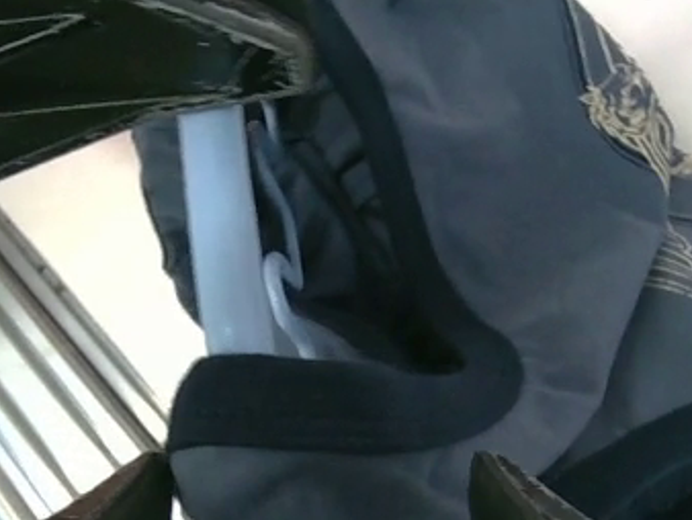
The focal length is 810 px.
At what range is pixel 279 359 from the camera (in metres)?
0.13

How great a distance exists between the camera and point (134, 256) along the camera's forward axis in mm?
461

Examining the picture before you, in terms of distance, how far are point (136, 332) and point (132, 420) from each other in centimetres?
4.9

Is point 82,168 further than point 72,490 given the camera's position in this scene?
Yes

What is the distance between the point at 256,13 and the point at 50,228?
38.8cm

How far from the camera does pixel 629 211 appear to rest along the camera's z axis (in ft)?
0.98

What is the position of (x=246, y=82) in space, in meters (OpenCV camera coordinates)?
(-0.017, -0.030, 0.144)

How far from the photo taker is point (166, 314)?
1.456 ft

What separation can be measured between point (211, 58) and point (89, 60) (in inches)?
0.78

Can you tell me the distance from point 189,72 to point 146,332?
32.5 cm

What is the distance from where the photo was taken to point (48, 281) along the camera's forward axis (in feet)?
1.56

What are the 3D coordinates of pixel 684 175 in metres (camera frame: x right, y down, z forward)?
(0.141, -0.035, 0.340)

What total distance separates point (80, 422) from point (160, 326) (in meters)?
0.07

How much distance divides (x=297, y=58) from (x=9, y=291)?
39.7cm

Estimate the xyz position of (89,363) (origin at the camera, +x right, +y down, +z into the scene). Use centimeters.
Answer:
(-14.6, 5.9, 45.2)

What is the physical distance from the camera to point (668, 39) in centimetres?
39.5

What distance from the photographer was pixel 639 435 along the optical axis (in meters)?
0.27

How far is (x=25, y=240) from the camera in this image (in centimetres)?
49.1

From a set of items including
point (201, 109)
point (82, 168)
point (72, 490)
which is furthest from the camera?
point (82, 168)

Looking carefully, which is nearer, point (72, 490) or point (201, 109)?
point (201, 109)

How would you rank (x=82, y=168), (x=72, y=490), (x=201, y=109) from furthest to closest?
(x=82, y=168) > (x=72, y=490) > (x=201, y=109)

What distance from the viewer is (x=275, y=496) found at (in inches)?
5.12

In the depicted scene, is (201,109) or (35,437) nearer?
(201,109)
